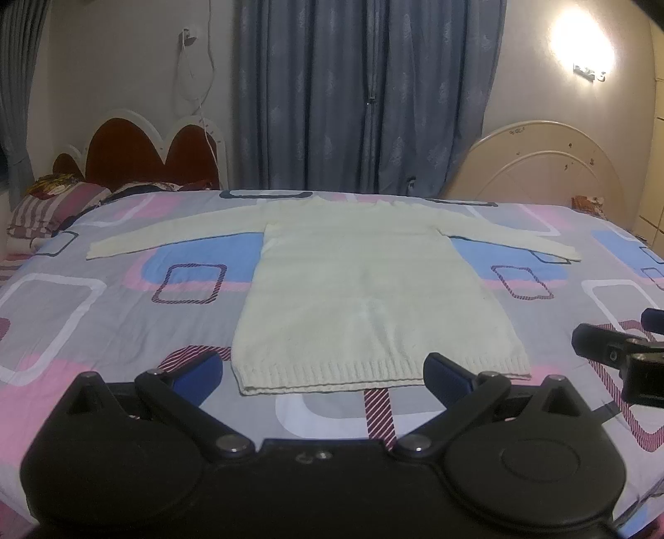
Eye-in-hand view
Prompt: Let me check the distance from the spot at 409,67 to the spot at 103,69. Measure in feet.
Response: around 6.1 ft

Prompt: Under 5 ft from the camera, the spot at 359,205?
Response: yes

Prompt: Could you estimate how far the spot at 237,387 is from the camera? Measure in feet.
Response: around 1.0 ft

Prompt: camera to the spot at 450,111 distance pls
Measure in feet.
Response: around 4.6 ft

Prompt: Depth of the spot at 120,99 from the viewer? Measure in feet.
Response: around 4.3 ft

